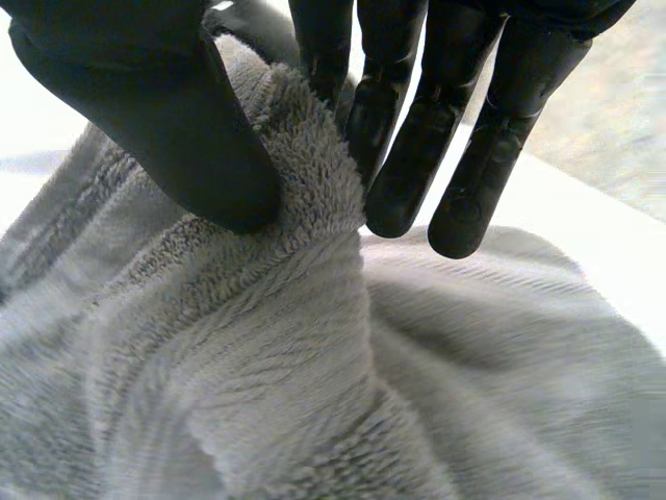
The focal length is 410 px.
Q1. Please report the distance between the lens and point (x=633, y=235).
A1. roughly 0.564 m

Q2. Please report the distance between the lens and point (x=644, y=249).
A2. roughly 0.536 m

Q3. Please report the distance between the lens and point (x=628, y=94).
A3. roughly 0.626 m

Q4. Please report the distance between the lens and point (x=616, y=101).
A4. roughly 0.639 m

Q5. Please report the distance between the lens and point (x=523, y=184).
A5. roughly 0.663 m

